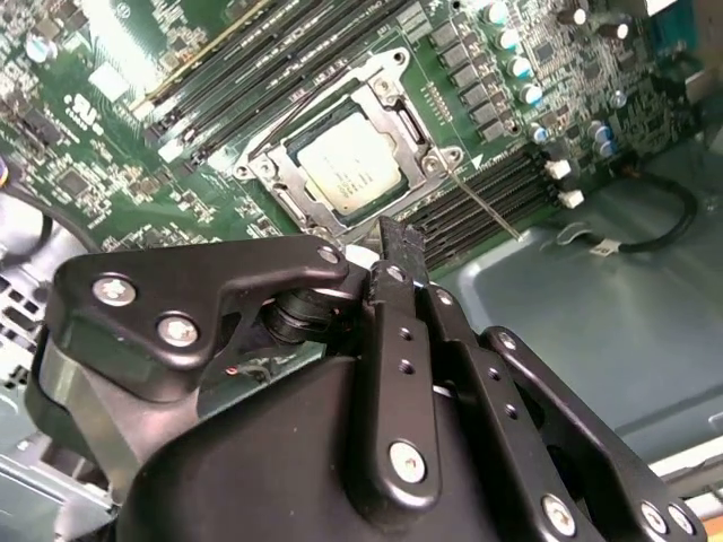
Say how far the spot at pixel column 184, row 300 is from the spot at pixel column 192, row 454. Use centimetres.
2.8

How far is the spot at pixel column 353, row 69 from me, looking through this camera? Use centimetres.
20.5

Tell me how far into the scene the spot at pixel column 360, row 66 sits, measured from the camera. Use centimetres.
20.5

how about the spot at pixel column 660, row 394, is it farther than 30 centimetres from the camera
Nope

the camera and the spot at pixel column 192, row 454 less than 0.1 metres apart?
Yep

